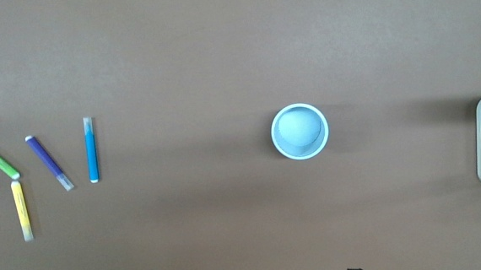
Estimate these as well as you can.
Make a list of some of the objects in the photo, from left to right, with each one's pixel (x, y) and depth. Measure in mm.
1. green marker: [6, 167], 669 mm
2. yellow marker: [16, 187], 678 mm
3. blue marker: [33, 143], 653 mm
4. blue marker: [93, 166], 654 mm
5. light blue round cup: [299, 132], 611 mm

